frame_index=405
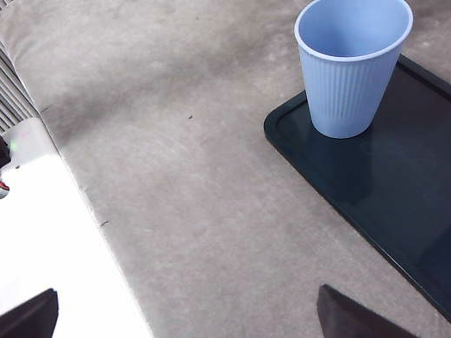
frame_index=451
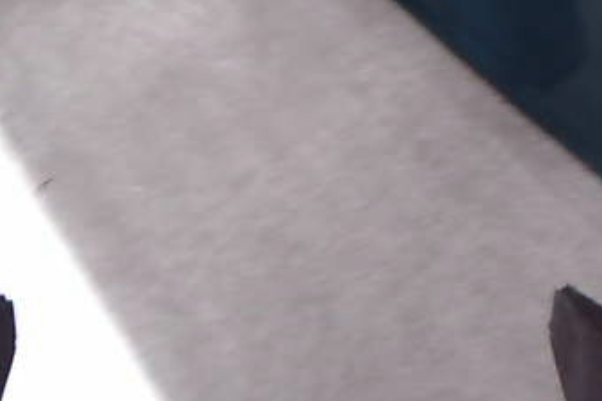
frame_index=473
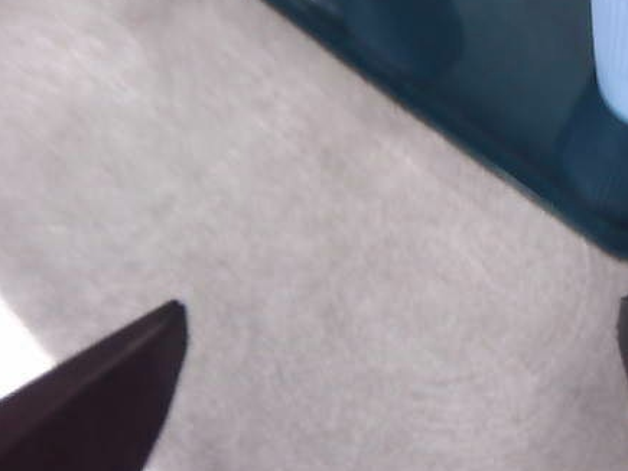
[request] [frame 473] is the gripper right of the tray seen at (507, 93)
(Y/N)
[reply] N
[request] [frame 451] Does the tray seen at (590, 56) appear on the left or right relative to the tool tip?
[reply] Right, as far as I can tell.
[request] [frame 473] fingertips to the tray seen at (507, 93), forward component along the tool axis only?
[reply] Close to 193 millimetres.
